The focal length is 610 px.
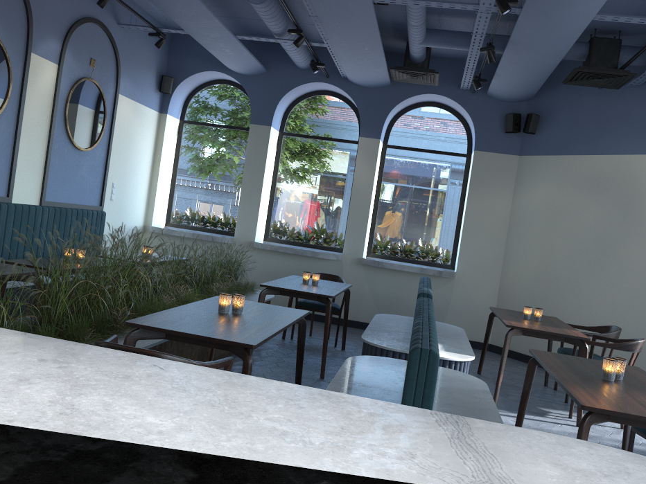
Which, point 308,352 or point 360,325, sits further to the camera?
point 360,325

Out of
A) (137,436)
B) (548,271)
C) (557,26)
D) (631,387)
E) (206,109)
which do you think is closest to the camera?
(137,436)

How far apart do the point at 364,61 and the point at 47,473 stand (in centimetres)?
702

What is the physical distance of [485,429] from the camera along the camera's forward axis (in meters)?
1.00

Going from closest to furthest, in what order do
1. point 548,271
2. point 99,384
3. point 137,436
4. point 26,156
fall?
point 137,436 → point 99,384 → point 26,156 → point 548,271

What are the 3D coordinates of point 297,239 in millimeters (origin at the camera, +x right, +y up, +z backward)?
(-395, 32, -9328)

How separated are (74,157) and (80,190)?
428mm

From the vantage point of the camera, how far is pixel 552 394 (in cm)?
632

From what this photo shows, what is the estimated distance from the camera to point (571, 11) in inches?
196

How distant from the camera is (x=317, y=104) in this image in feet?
30.4

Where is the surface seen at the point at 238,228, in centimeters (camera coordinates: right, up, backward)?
(-123, 20, -896)

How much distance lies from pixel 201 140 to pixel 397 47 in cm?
334

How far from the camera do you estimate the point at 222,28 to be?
7009 mm

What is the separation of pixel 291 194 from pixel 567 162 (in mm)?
3905

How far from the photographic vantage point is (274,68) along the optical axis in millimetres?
8860

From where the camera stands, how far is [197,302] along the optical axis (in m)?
4.10

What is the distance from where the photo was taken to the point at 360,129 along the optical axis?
8.66 m

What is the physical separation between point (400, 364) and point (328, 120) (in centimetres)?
547

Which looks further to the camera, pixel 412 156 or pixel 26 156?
pixel 412 156

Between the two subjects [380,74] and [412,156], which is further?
[412,156]

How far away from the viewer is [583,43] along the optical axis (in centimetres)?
668

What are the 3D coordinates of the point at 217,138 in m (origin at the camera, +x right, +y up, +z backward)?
(-1.63, 1.60, -9.53)

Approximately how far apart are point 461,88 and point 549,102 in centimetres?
115
